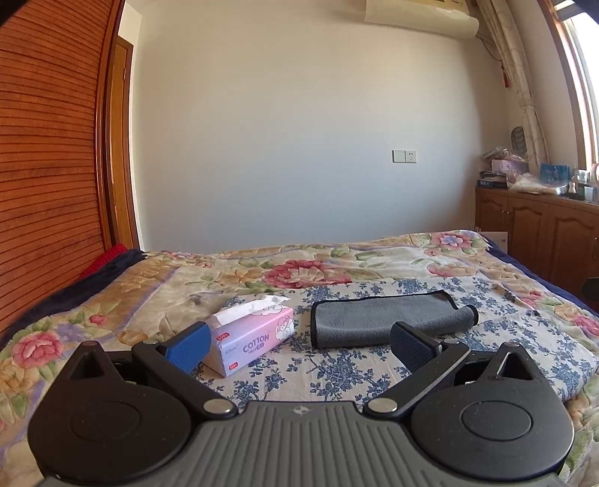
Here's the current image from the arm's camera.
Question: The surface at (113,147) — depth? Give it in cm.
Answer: 146.7 centimeters

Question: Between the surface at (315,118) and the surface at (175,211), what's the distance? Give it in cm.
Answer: 116.8 centimeters

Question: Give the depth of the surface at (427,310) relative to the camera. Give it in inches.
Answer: 20.0 inches

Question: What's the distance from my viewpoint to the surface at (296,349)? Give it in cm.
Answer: 43.5 centimeters

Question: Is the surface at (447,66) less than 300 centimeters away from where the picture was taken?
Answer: yes

